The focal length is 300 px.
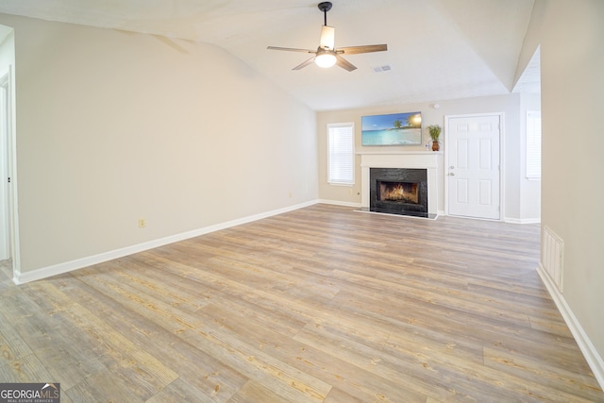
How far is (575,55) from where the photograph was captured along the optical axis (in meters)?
2.11

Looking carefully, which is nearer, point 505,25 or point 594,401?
point 594,401

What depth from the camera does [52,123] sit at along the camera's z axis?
3.31 m

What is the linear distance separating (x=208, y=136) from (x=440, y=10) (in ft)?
12.6

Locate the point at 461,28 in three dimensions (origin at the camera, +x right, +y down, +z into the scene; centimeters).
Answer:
(216, -233, 399)

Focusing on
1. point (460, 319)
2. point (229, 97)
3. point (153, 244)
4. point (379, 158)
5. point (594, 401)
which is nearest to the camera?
point (594, 401)

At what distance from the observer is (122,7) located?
3.20 meters

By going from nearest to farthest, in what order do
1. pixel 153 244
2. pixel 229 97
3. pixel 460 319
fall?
pixel 460 319
pixel 153 244
pixel 229 97

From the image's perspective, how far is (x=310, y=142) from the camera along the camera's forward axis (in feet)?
25.7

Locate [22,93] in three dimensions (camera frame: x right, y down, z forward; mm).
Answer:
(-2917, -1122, 3088)

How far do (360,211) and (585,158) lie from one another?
5.02 m

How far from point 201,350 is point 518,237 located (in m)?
4.87

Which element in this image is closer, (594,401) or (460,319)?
(594,401)

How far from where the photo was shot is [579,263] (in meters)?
2.05

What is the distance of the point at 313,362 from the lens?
1849 mm

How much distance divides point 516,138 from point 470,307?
15.0ft

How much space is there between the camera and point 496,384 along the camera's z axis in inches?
64.8

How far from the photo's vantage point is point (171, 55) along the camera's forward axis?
4.46 metres

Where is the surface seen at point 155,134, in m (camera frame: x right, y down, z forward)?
(-2.14, -0.98, 4.32)

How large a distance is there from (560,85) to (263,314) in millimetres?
3118

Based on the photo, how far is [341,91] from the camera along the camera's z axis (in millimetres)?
6445

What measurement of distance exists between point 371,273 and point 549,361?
1.64 metres

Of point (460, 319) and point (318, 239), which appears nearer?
point (460, 319)
